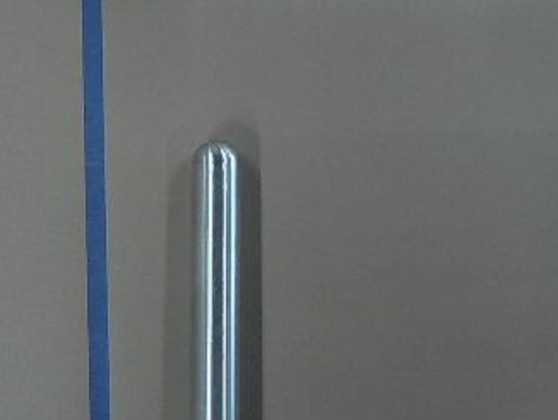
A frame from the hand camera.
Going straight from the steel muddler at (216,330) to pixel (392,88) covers 15 cm.
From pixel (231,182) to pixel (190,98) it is 5 cm.
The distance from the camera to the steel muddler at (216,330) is 39 cm.
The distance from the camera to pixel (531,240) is 43 cm.
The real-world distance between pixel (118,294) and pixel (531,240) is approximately 22 cm.
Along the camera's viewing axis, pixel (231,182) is 39 cm out.
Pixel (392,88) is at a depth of 41 cm.
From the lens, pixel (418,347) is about 42 cm away.
